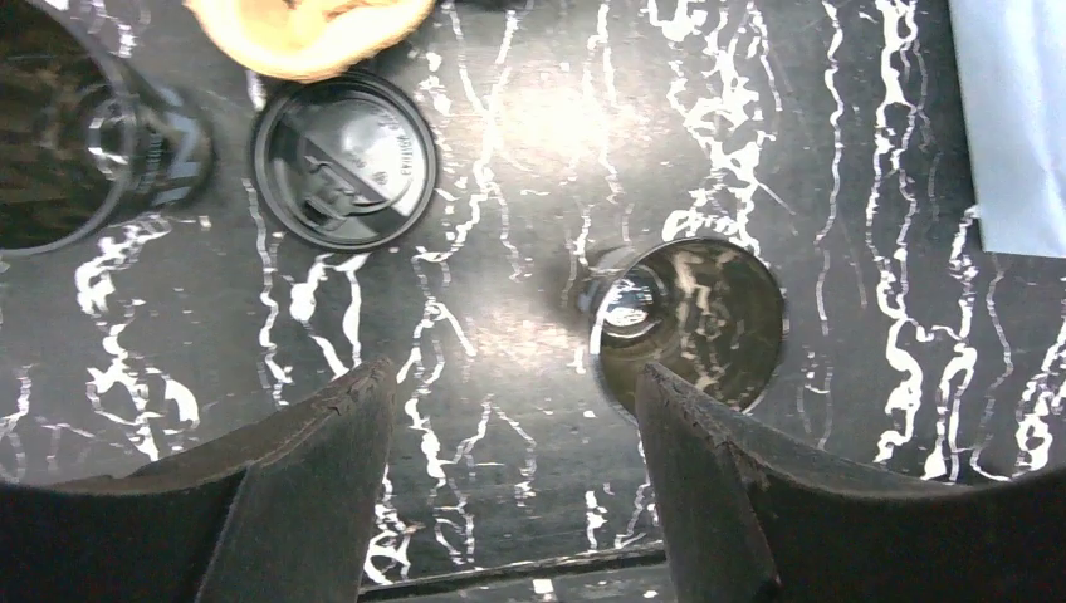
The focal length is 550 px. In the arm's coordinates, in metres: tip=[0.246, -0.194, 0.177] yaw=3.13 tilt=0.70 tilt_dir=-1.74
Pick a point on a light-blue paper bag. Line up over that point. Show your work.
Light-blue paper bag: at (1008, 30)
Going straight down, the gripper lands at: (479, 285)
Gap right in the picture ≈ 0.271 m
Gap up in the picture ≈ 0.136 m
Picture right, in the arm's axes = (cos(yaw), sin(yaw)) = (cos(3.13), sin(3.13)) = (-1.000, 0.012)
Picture up, in the arm's axes = (-sin(yaw), cos(yaw)) = (-0.012, -1.000)
Move = gap right * picture right + gap up * picture up = 0.271 * (-1.000, 0.012) + 0.136 * (-0.012, -1.000) = (-0.273, -0.133) m
Target = tip + move = (0.246, -0.194) + (-0.273, -0.133) = (-0.027, -0.327) m
Length of the move = sqrt((-0.273)^2 + (-0.133)^2) = 0.304 m
Lined up already (within 0.02 m)? 0.304 >= 0.02, so no
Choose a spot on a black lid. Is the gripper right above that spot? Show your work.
Black lid: at (342, 138)
Going straight down, the gripper lands at: (479, 285)
Gap right in the picture ≈ -0.072 m
Gap up in the picture ≈ 0.079 m
Picture right, in the arm's axes = (cos(yaw), sin(yaw)) = (cos(3.13), sin(3.13)) = (-1.000, 0.012)
Picture up, in the arm's axes = (-sin(yaw), cos(yaw)) = (-0.012, -1.000)
Move = gap right * picture right + gap up * picture up = -0.072 * (-1.000, 0.012) + 0.079 * (-0.012, -1.000) = (0.071, -0.080) m
Target = tip + move = (0.246, -0.194) + (0.071, -0.080) = (0.317, -0.274) m
Length of the move = sqrt(0.071^2 + (-0.080)^2) = 0.107 m
Lined up (within 0.02 m)? 0.107 >= 0.02, so no
